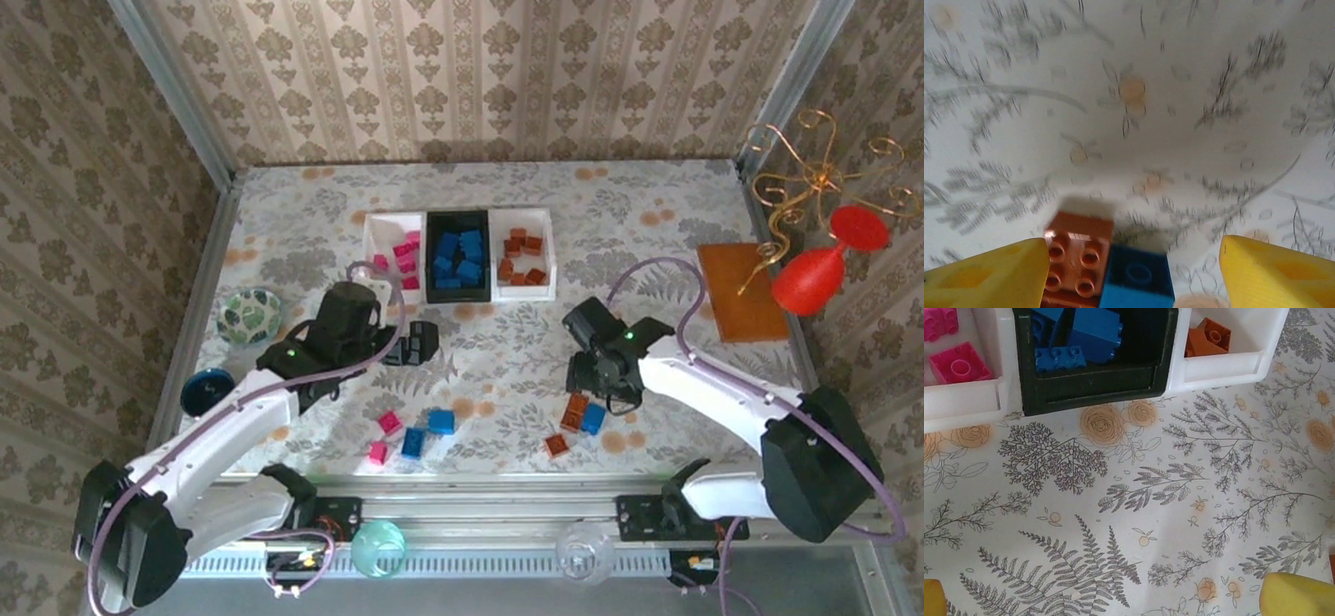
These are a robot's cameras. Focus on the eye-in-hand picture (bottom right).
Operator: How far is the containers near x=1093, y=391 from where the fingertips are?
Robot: The gap between the jaw tips and the containers near x=1093, y=391 is about 17.5 cm.
